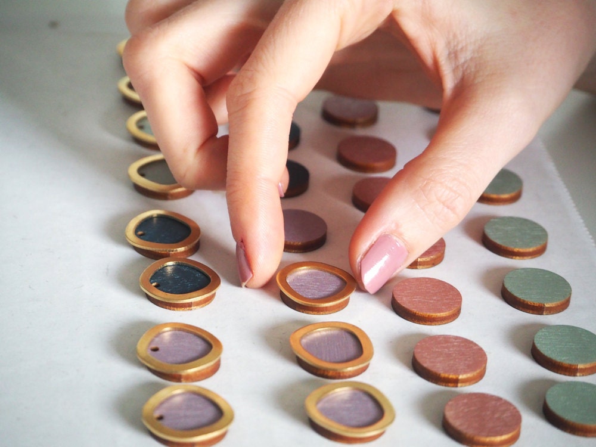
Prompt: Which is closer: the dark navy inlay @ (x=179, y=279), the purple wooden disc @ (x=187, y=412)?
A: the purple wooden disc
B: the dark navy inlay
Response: A

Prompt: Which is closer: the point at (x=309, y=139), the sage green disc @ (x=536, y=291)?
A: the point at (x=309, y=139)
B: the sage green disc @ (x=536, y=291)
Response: B

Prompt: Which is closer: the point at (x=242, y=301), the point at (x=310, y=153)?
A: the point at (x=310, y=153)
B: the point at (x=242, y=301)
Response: B

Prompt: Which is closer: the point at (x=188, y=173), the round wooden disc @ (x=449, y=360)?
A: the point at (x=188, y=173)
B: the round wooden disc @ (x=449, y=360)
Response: B

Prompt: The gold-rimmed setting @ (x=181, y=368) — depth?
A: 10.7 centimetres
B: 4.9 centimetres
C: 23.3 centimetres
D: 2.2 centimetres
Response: C

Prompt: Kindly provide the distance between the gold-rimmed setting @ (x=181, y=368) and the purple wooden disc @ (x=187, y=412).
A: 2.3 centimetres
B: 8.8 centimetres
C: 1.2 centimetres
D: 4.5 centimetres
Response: C

